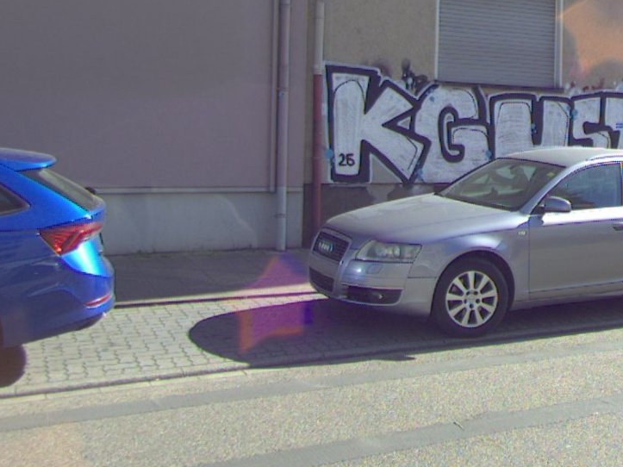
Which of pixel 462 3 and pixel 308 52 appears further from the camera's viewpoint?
pixel 462 3

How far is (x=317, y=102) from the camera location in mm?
10873

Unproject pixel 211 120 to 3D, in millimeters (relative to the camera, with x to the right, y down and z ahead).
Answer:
(-1151, -1301, 10433)

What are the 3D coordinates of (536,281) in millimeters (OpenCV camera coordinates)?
(1911, 405, 7104)

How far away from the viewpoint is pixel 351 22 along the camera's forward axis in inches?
430

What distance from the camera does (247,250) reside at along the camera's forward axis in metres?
10.3

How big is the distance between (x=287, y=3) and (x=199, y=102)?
5.18 feet

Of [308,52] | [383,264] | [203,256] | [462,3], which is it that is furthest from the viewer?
[462,3]

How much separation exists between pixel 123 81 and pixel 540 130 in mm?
5752

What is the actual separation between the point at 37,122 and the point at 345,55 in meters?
3.65

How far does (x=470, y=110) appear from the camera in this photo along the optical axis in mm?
11595

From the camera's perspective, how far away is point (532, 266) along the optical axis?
6.88 meters

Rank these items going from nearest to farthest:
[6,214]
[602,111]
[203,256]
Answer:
[6,214] < [203,256] < [602,111]

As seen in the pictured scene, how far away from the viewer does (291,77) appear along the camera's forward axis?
35.0 feet

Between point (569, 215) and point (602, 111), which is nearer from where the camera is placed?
point (569, 215)

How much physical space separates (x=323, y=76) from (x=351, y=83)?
1.21 feet

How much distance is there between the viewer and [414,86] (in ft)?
36.9

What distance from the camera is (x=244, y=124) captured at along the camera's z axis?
10546mm

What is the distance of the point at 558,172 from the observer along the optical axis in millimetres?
7217

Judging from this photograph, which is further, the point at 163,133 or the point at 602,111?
the point at 602,111

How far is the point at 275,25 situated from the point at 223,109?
1.17 m

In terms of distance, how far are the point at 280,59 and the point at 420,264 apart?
459cm

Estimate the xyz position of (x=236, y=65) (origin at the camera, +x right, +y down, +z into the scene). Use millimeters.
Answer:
(-882, -1951, 10439)
